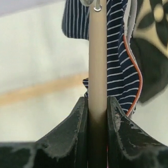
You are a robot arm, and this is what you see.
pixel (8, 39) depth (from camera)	63 cm.
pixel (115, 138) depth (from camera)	8 cm.
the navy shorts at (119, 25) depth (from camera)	16 cm.
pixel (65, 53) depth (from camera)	59 cm.
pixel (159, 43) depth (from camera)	41 cm.
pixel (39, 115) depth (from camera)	54 cm.
